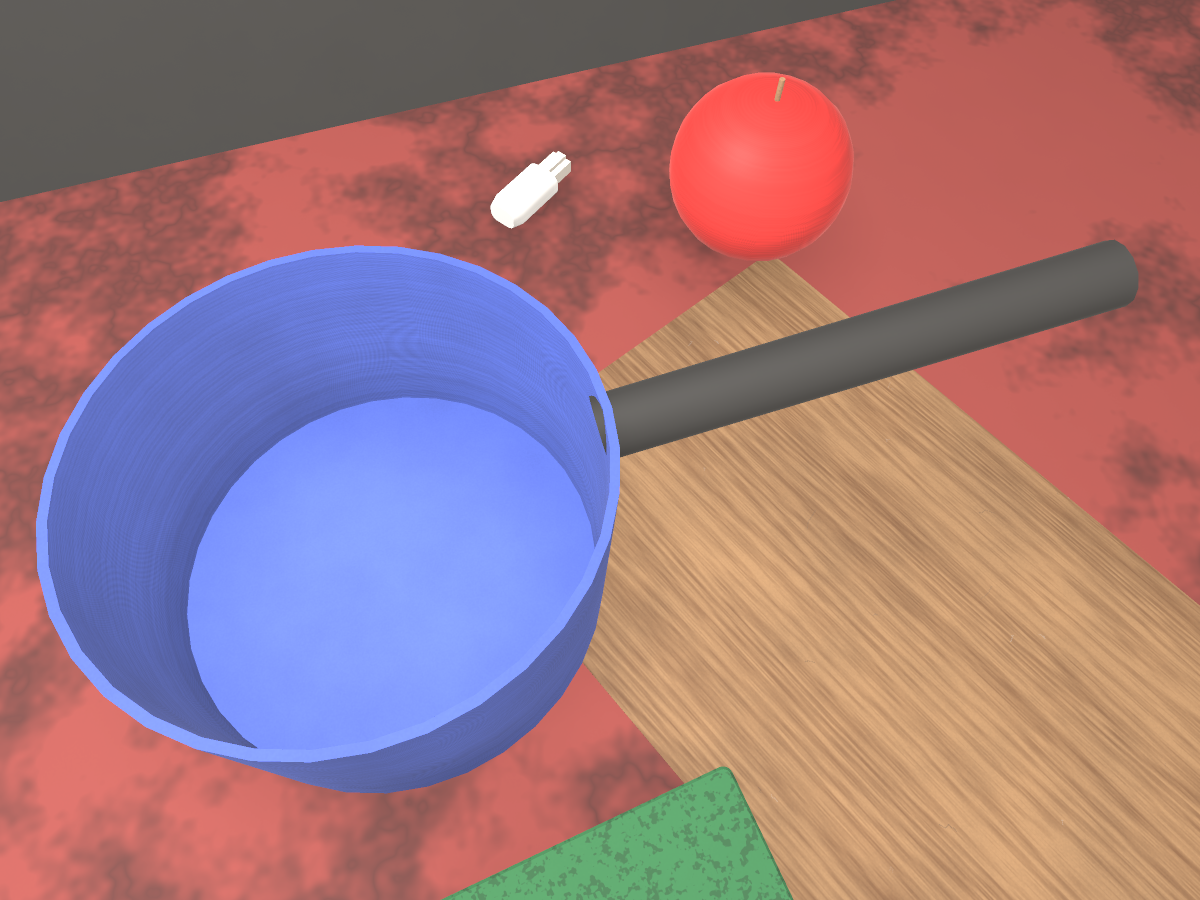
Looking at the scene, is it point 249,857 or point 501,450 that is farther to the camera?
point 501,450

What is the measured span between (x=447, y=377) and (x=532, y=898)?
198mm

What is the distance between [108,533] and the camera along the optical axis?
27.1 cm

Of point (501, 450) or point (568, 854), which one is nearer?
point (568, 854)

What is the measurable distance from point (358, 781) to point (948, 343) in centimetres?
22.6

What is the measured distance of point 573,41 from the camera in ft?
2.384

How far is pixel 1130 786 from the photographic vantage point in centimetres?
30.2

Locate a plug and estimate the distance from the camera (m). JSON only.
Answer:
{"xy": [530, 190], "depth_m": 0.415}

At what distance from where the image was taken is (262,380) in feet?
1.062

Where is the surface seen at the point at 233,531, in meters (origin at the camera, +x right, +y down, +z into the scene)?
(-0.147, 0.033, 0.336)

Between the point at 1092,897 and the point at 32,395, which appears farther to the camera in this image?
the point at 32,395

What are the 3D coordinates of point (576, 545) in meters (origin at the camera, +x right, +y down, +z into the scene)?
(-0.009, 0.038, 0.336)

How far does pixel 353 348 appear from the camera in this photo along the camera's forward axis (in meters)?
0.333

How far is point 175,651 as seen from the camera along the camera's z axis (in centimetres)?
29.6

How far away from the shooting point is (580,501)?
13.61 inches

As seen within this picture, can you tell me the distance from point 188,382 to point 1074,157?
17.92 inches

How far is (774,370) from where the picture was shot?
0.849 feet

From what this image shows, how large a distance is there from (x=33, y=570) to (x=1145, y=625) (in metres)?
0.441
